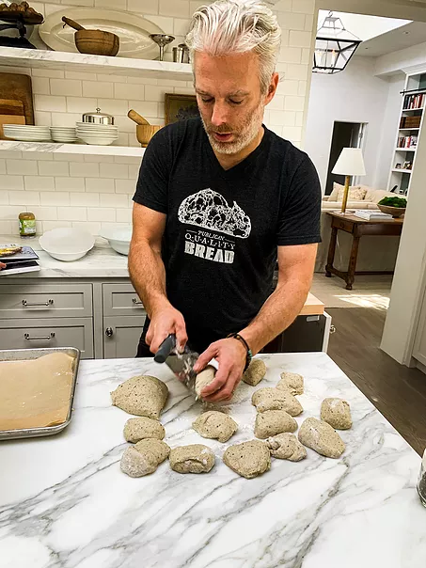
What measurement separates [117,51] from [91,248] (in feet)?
3.46

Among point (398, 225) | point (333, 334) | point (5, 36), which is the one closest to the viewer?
point (5, 36)

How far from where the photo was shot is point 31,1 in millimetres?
2551

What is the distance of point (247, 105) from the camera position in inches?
47.8

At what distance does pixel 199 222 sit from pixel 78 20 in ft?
5.97

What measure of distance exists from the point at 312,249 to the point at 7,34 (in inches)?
87.7

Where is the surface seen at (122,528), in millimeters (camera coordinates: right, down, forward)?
(-150, 407, 785)

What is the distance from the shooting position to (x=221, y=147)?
1.29 meters

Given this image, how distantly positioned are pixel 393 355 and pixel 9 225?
2.88 meters

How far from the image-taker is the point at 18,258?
91.2 inches

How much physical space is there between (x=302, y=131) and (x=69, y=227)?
1.59m

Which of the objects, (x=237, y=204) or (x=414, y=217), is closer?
(x=237, y=204)

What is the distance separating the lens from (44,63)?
249 cm

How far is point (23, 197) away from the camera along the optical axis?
9.34ft

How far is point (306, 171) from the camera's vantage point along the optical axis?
141cm

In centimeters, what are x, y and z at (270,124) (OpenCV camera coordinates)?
(36, -99, 295)

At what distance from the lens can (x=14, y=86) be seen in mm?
2627

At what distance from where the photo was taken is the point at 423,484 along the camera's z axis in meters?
0.88

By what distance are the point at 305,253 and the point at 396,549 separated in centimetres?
79

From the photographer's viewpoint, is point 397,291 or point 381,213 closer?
point 397,291

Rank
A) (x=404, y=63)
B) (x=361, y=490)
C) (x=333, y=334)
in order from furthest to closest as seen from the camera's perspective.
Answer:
1. (x=404, y=63)
2. (x=333, y=334)
3. (x=361, y=490)

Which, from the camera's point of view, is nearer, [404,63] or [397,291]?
[397,291]

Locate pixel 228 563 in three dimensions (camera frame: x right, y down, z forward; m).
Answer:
(0.02, 0.43, 0.73)
